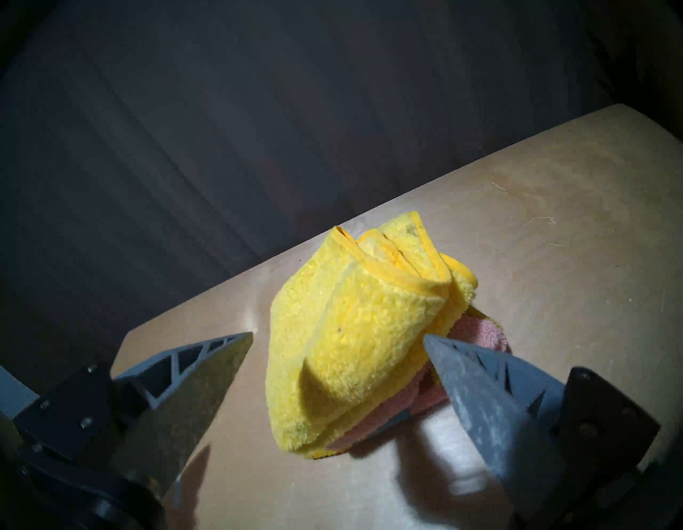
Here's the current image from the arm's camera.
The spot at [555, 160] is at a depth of 31 cm.
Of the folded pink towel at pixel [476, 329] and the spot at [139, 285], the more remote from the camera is the spot at [139, 285].
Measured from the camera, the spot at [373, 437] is 21 cm away.
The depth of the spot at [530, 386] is 6 cm.
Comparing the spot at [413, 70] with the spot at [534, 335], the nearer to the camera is the spot at [534, 335].
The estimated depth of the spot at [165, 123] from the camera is 77 cm.
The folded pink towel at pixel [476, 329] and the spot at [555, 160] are 31 cm apart.
